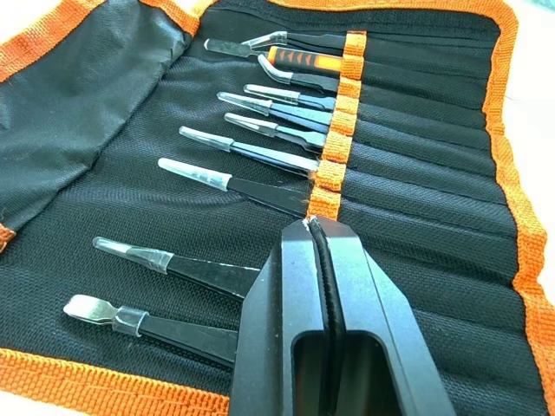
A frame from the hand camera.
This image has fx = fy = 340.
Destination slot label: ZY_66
> Judging from the image, how far is the tweezers seen at 260,156 from the tool roll seen at 416,172?
6.0cm
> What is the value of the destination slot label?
ZY_66
> I want to know how far the tweezers seen at 260,156 is from the camera.
13.3cm
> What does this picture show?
A dark gripper is held over a black fabric tool roll with orange trim that holds a row of tweezers and other small hand tools.
> In the actual world, the surface at 34,283 is how far from the surface at 385,161?
12.6cm
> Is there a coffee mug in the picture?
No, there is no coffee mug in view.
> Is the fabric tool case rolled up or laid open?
It is laid open.
> Depth to the tool roll seen at 416,172, please.
13.0cm
